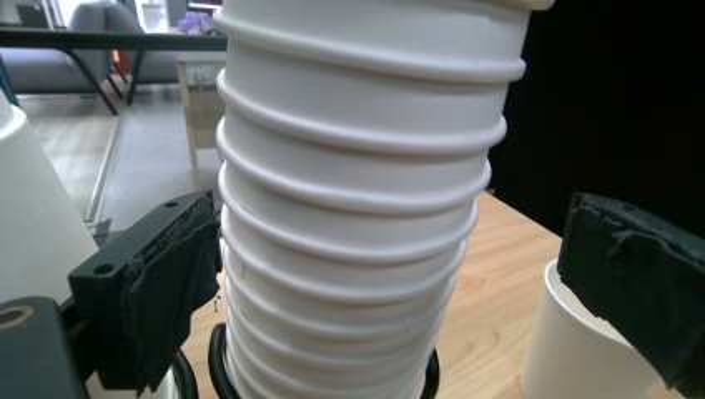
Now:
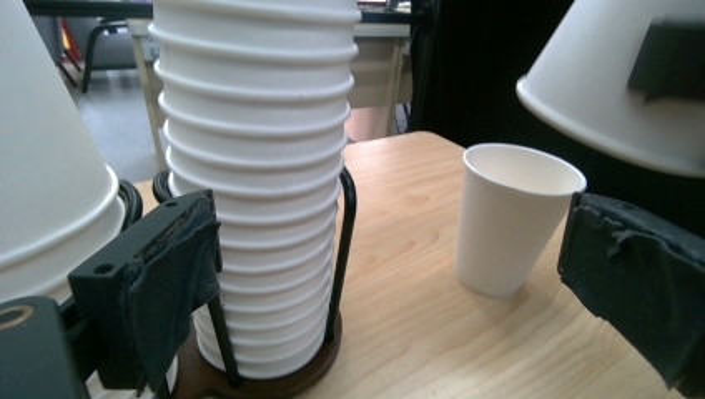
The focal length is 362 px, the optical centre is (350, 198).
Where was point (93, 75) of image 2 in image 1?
[139, 88]
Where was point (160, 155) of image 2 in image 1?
[196, 172]
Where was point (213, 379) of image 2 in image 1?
out of view
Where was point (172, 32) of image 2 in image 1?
[258, 251]
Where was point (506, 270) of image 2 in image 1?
out of view
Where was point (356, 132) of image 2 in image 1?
hidden
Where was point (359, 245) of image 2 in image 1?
hidden
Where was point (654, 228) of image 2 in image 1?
on the gripper
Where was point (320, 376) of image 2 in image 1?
out of view
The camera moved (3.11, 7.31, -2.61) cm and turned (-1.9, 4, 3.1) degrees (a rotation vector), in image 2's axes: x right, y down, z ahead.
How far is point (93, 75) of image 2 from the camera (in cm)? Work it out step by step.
Same point in image 1: (139, 88)
Lens distortion: small
With the camera's turn undone = (139, 88) rotated by (1.9, -4, -3.1) degrees = (95, 82)
Parallax in y = 82 − 75 = 7 px, too small to triangulate
Depth by eye ≈ 334.1 cm
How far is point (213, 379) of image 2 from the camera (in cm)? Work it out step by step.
Same point in image 1: out of view, so can't triangulate
Depth by eye ≈ 21.4 cm
